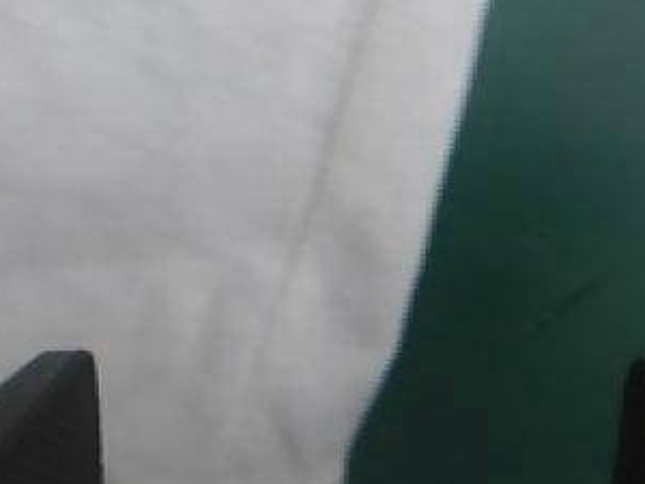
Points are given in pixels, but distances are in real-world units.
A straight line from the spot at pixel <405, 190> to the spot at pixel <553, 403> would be 1.6 inches long.
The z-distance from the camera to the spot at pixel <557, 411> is 6.3 inches.
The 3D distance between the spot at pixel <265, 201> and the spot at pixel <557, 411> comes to 2.1 inches.
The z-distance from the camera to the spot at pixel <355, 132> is 5.8 inches.
